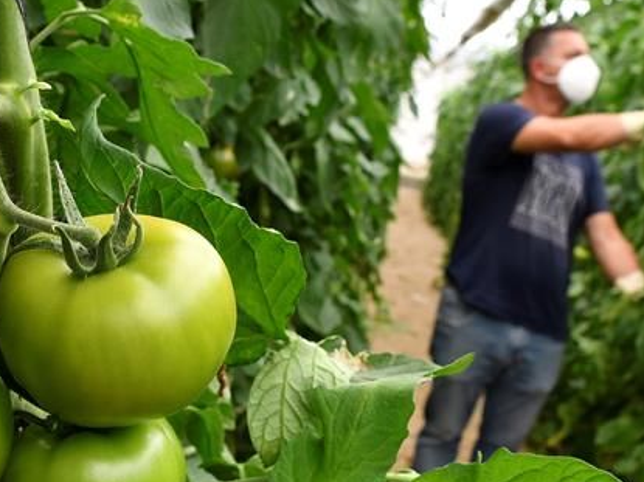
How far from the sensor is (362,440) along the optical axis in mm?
546

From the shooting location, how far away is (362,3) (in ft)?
4.55

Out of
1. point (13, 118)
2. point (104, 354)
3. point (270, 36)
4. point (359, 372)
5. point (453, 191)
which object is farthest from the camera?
point (453, 191)

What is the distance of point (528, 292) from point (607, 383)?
2.37 feet

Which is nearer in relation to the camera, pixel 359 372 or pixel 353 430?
pixel 353 430

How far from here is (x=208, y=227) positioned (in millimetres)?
551

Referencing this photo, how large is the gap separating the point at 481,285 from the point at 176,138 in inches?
98.3

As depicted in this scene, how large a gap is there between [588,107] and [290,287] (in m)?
4.16

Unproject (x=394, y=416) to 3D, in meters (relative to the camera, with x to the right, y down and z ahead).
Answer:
(0.04, 0.11, 0.54)

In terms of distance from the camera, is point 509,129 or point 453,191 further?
point 453,191

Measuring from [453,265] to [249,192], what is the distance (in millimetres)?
1395

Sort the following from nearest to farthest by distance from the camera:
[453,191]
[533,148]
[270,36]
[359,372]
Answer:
[359,372] < [270,36] < [533,148] < [453,191]

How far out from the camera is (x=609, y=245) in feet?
10.8

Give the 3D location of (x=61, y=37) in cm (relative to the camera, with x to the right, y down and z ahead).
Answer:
(-31, -24, 104)

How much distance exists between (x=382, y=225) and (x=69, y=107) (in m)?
3.46

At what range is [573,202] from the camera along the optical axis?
321cm

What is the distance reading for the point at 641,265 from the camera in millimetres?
3453

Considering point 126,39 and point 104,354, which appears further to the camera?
point 126,39

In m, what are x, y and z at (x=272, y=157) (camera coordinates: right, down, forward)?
(-0.10, -0.16, 1.69)

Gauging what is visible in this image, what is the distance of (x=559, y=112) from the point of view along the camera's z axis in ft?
11.1

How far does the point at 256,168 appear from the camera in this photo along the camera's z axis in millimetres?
1659

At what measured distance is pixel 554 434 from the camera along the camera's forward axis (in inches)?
154

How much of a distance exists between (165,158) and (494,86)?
283 inches
